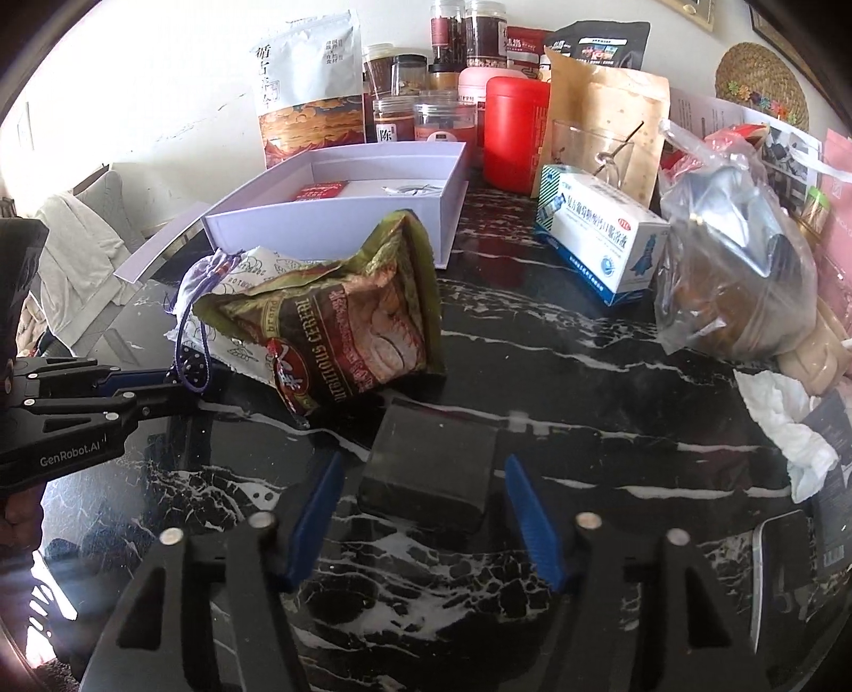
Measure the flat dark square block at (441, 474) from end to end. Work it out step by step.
Actual span ~ 4.2 cm
Endpoints: (368, 458), (489, 485)
Span in pixels = sqrt((489 - 368)**2 + (485 - 458)**2) = 124 px
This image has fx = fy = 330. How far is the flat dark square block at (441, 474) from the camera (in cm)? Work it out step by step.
Distance = focal length * actual span / span in pixels = 330 * 4.2 / 124 = 11.2 cm
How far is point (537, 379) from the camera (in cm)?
17.4
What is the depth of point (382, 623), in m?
0.099
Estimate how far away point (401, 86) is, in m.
0.384
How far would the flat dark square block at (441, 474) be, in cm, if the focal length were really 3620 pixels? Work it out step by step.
Distance = focal length * actual span / span in pixels = 3620 * 4.2 / 124 = 122.6 cm
